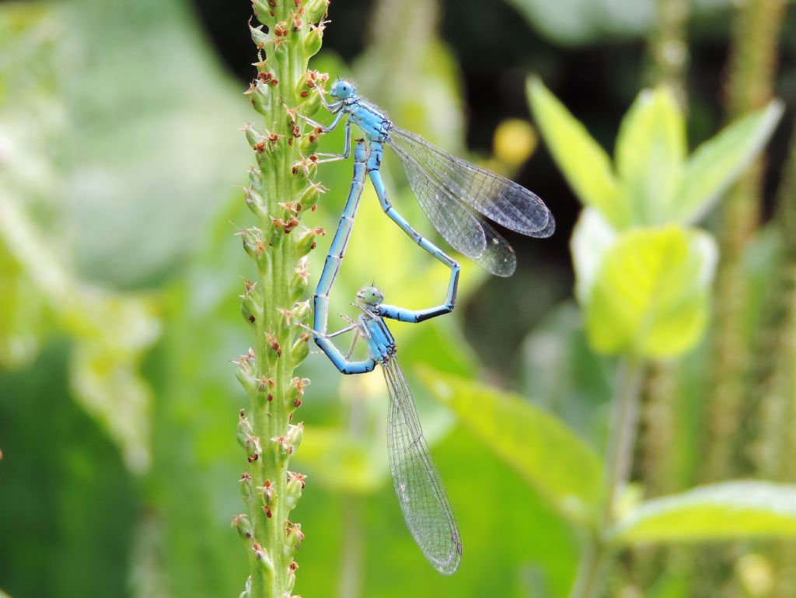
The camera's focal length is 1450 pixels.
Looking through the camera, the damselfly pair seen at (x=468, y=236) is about 6.0 in away.
